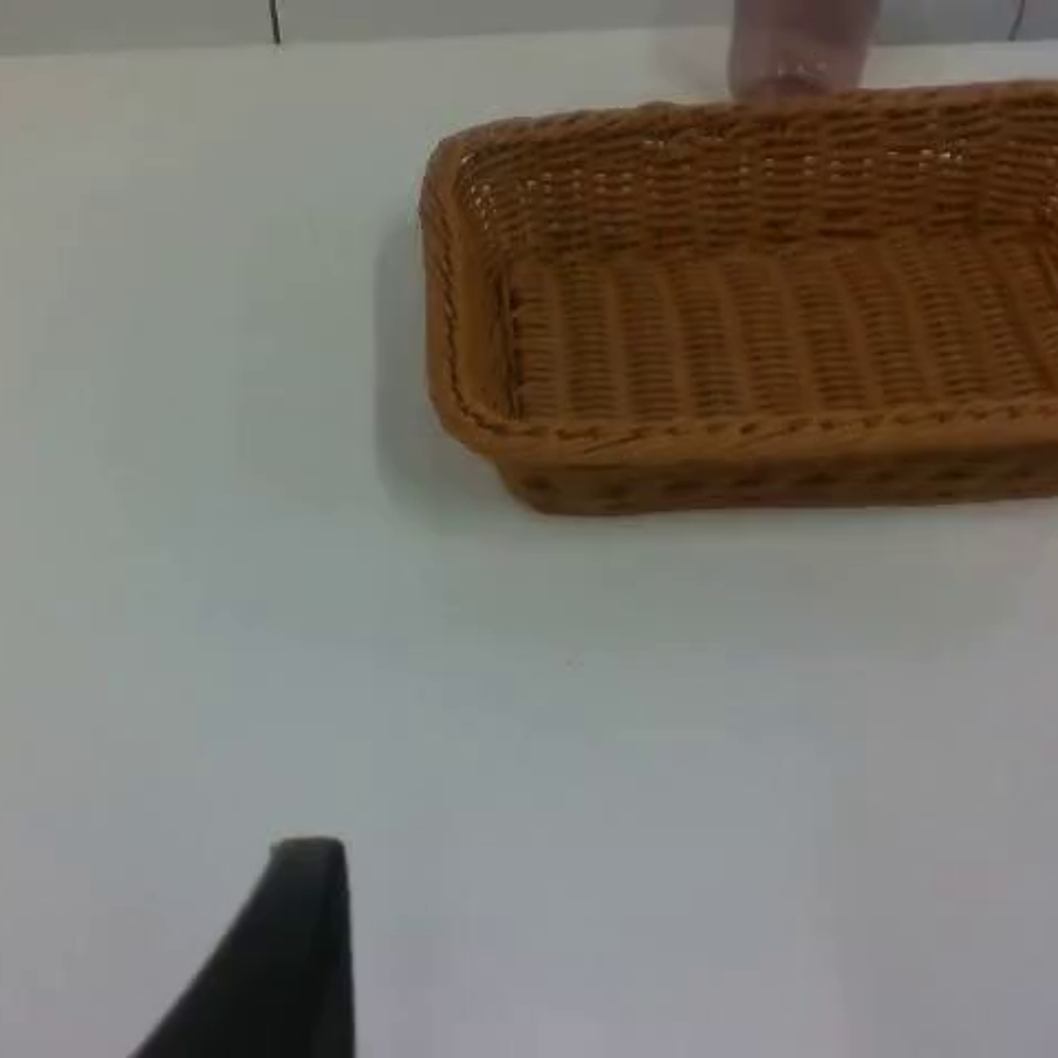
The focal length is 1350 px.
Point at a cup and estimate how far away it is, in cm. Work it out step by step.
Location: (803, 45)
Edges: (730, 50), (867, 50)
Size in the image = 867 − 730 = 137 px
Real size ≈ 6.5 cm
Distance = focal length × real size ÷ size in the image = 1350 × 6.5 ÷ 137 = 64.1 cm
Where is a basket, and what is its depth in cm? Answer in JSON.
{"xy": [770, 331], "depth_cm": 57.8}
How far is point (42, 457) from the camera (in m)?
0.560
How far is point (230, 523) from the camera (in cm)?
53.0
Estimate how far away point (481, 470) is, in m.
0.542
